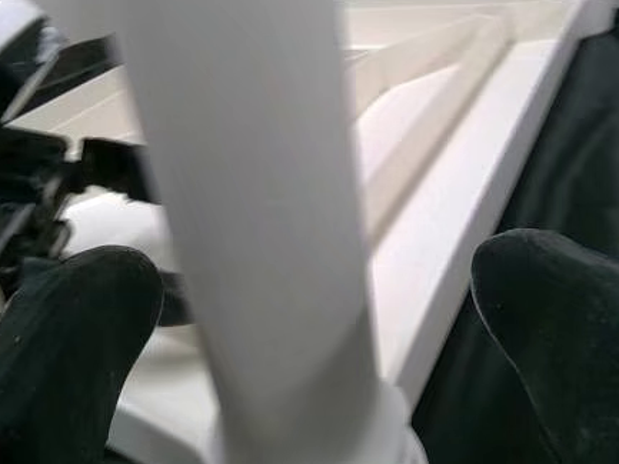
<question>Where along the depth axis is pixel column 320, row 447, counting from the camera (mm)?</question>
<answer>Approx. 103 mm</answer>
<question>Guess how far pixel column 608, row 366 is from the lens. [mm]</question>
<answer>Approx. 67 mm</answer>
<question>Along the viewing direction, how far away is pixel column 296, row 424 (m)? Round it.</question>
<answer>Approx. 0.10 m</answer>
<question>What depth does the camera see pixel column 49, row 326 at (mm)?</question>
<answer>Approx. 66 mm</answer>
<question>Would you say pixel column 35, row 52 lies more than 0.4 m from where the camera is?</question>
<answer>No</answer>
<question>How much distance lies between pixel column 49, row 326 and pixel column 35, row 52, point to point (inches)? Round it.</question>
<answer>Approx. 6 in</answer>
